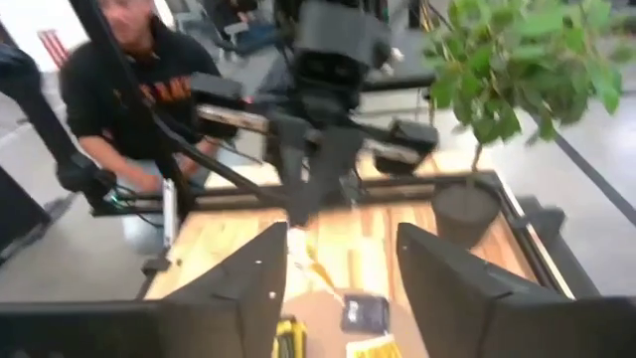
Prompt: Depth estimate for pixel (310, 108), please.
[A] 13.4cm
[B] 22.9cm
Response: [B]

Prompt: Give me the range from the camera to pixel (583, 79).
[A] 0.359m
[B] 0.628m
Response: [A]

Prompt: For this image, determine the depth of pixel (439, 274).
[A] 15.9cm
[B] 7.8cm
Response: [B]

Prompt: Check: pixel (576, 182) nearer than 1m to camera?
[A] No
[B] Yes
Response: [A]

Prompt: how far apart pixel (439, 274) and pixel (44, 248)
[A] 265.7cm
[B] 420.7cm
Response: [A]

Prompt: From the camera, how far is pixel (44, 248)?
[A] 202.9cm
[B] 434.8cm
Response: [A]

